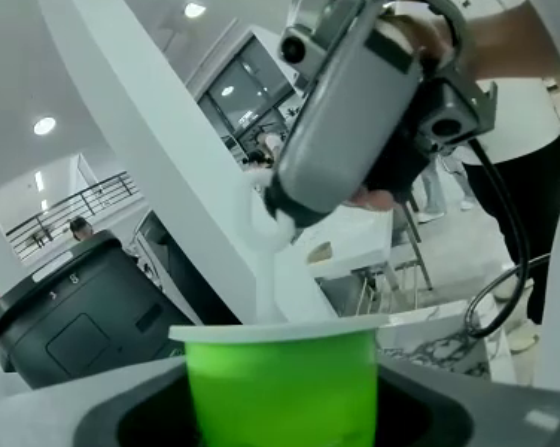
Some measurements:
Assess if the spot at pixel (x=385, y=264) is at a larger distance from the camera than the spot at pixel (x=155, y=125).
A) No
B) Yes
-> B
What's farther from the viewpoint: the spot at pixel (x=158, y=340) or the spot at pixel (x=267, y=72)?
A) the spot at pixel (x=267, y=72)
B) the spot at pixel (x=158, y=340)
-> A
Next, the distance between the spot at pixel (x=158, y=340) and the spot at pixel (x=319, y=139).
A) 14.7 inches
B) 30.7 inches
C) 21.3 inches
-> B
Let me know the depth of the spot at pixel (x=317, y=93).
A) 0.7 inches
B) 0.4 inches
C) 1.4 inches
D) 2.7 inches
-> D
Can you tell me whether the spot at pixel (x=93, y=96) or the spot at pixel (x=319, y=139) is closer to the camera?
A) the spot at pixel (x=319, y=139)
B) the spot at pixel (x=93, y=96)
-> A
